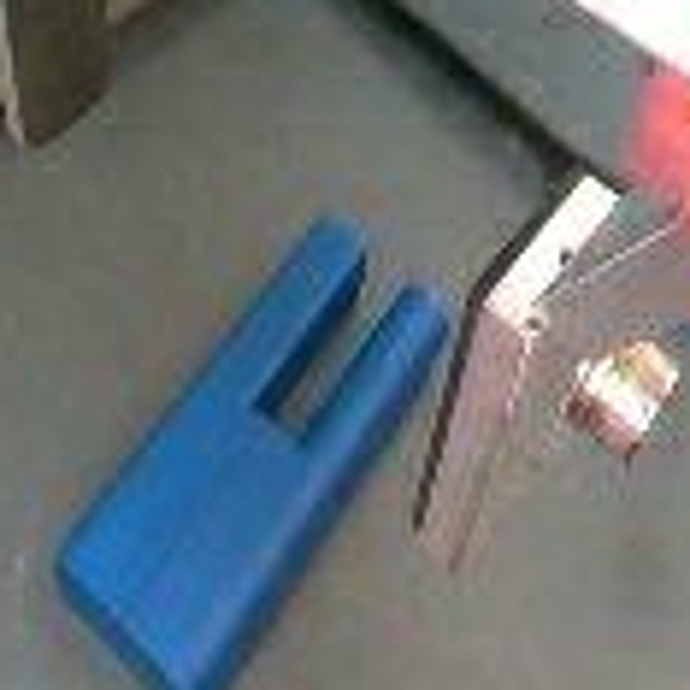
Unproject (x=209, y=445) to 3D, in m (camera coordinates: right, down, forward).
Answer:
(-0.030, 0.017, 0.203)

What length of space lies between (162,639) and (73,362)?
0.069m

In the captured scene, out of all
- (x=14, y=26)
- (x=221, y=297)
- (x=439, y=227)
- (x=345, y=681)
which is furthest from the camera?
(x=439, y=227)

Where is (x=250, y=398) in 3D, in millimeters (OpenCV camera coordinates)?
(-22, 9, 211)

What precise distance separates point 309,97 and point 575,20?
0.075 meters

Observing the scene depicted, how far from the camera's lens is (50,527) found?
0.202 m

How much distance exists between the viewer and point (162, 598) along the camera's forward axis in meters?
0.183

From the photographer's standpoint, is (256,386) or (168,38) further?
(168,38)

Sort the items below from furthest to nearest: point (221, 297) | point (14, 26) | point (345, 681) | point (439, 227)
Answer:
point (439, 227)
point (221, 297)
point (345, 681)
point (14, 26)

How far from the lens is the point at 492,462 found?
0.394 feet

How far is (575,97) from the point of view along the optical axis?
276 mm

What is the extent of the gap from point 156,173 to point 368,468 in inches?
3.55

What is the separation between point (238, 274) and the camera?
24.7cm

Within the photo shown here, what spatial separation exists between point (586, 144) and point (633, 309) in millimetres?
182

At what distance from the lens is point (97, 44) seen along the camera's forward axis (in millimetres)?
149

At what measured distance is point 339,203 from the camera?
0.870ft

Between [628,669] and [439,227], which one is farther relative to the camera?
[439,227]

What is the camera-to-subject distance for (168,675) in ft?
0.577

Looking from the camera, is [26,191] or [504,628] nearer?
[504,628]

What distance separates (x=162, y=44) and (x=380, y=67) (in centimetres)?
6.7

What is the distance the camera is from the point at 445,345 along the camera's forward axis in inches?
9.58

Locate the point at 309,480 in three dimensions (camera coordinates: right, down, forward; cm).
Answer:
(-0.8, 2.2, 20.3)

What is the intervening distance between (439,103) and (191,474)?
0.442 ft
